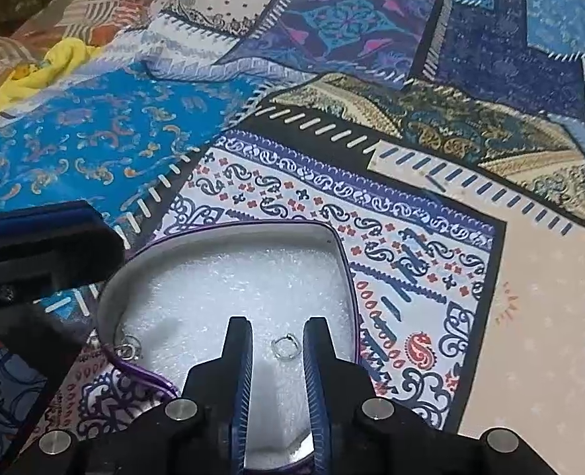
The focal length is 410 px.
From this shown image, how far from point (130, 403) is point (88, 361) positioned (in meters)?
0.036

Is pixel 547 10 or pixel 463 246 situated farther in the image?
pixel 547 10

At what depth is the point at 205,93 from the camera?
0.325 metres

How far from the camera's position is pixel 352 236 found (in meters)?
0.200

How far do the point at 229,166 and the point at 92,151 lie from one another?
4.14 inches

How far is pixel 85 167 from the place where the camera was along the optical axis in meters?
0.241

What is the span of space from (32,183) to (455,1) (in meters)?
0.568

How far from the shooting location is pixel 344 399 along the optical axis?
8.5cm

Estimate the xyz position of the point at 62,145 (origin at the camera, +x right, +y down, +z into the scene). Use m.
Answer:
(-0.157, -0.063, 0.244)

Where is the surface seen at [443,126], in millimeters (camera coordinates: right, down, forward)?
(100, -72, 249)

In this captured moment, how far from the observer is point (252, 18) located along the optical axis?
0.446 m

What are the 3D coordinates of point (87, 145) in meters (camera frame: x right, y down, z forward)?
(-0.139, -0.063, 0.249)

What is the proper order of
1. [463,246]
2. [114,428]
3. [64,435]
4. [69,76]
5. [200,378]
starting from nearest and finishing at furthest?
[64,435] < [200,378] < [114,428] < [463,246] < [69,76]

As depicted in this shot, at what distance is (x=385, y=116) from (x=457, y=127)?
51 millimetres

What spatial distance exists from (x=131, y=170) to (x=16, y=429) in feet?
0.558

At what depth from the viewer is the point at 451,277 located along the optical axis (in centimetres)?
18.6

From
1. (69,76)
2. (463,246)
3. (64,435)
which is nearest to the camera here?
(64,435)

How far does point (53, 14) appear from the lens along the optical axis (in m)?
0.866

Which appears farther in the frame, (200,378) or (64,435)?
(200,378)

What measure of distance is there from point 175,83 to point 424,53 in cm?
26.3

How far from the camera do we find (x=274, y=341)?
0.147m

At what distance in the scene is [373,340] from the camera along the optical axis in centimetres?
17.1

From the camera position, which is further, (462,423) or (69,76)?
(69,76)
